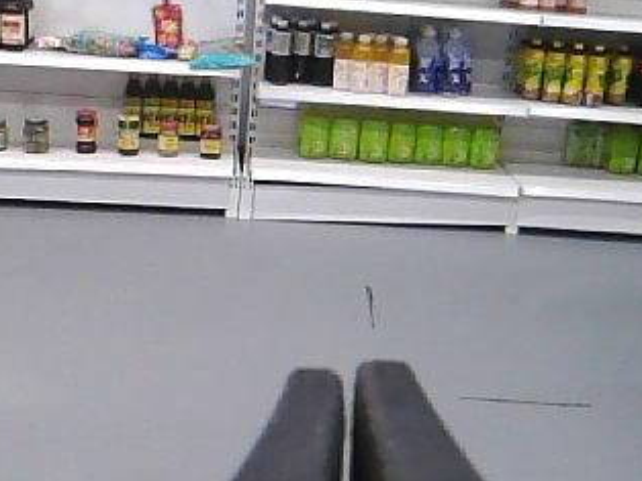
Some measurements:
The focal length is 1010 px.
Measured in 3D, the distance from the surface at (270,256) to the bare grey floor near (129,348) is 0.67 metres.
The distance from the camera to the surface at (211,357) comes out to 2.36 metres.
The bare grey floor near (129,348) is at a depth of 2.37 metres.
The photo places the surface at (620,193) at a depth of 3.35 metres.
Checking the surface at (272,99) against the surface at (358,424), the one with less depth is the surface at (358,424).
